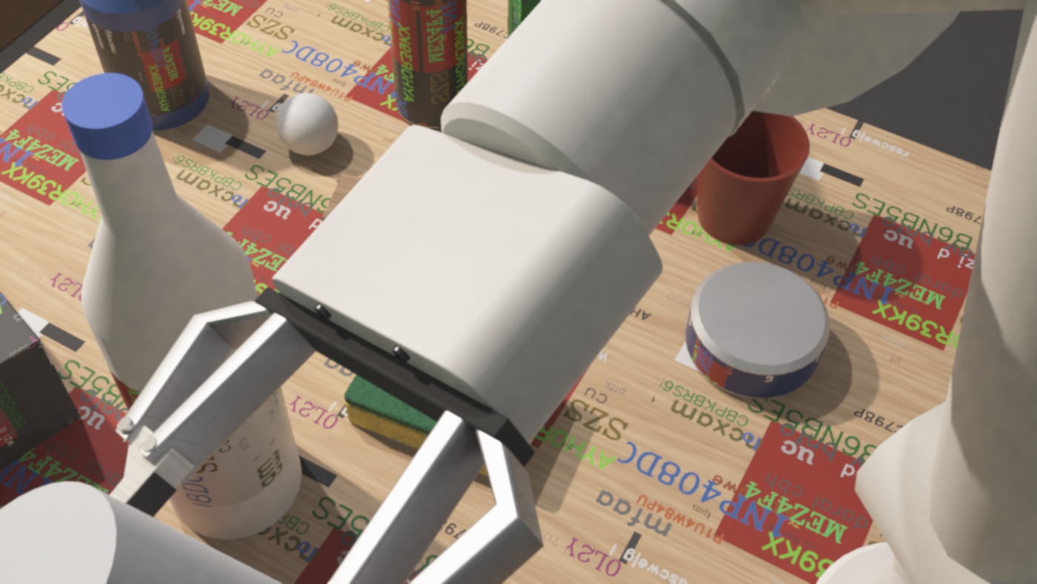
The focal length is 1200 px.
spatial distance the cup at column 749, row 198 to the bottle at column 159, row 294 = 39.3 cm
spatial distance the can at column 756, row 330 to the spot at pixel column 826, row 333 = 4.3 cm
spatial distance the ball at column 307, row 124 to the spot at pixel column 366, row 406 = 22.6 cm
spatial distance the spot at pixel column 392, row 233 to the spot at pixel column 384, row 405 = 38.5 cm
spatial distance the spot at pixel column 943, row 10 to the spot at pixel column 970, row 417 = 14.9 cm
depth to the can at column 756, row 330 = 72.4 cm
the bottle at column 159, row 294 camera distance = 51.1 cm
